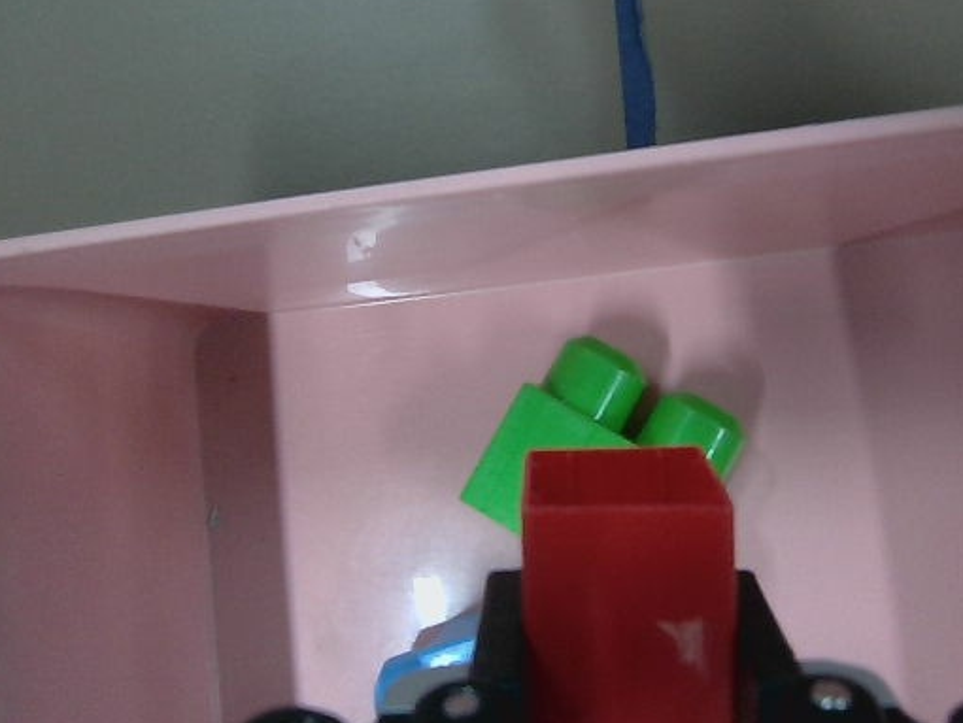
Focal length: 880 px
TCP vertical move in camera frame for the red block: up
